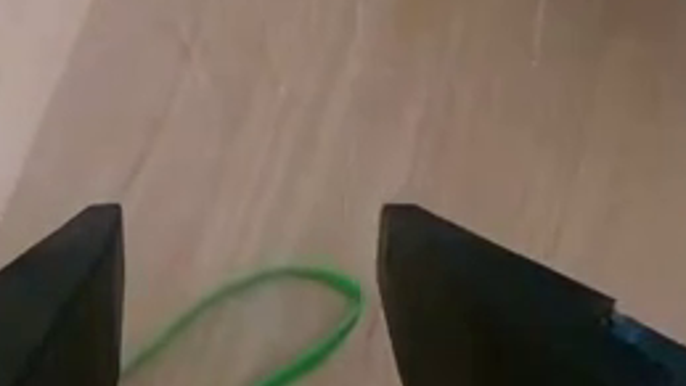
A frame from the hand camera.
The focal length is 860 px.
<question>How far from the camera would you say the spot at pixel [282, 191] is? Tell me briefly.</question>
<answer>Roughly 22.2 centimetres from the viewpoint.</answer>
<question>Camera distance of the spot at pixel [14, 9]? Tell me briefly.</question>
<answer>Close to 20.2 centimetres.</answer>
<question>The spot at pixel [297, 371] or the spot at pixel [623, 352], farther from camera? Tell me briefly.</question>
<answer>The spot at pixel [297, 371] is the farther one.</answer>
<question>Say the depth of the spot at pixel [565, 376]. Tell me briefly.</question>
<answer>7.3 centimetres.</answer>
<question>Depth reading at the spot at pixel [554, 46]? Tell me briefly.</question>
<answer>The camera is 25.8 centimetres from the spot at pixel [554, 46].</answer>
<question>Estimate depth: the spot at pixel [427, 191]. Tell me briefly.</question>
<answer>I'd say 23.8 centimetres.</answer>
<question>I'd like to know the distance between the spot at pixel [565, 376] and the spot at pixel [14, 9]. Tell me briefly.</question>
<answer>About 17.3 centimetres, straight-line.</answer>
